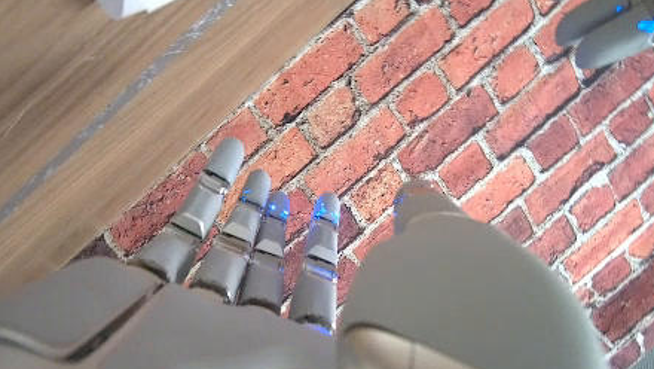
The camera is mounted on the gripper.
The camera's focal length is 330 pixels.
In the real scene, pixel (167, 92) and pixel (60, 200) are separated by 14.6 centimeters, point to point.
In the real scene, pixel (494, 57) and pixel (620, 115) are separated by 26.0 centimeters, point to point.
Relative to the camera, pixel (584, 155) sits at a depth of 65.1 centimeters.
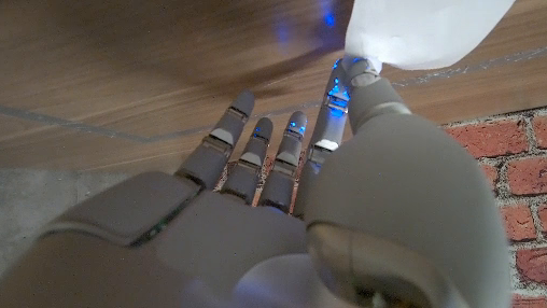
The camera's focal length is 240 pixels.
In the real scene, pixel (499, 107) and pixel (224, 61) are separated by 42.9 centimeters, point to point.
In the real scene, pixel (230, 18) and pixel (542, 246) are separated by 56.4 centimeters, point to point.
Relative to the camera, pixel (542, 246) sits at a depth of 36.2 centimeters.
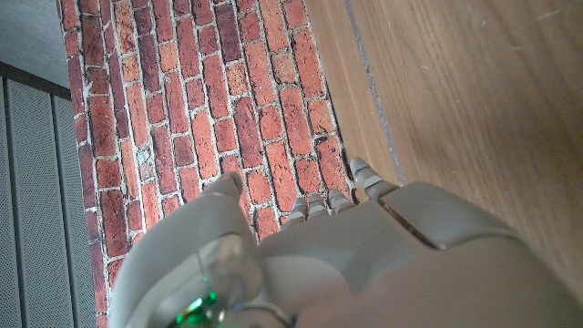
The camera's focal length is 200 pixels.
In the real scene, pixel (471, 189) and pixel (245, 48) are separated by 61.8 centimeters, point to point.
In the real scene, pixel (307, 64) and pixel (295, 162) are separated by 25.7 centimeters, point to point.
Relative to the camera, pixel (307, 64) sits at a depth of 56.9 centimeters.
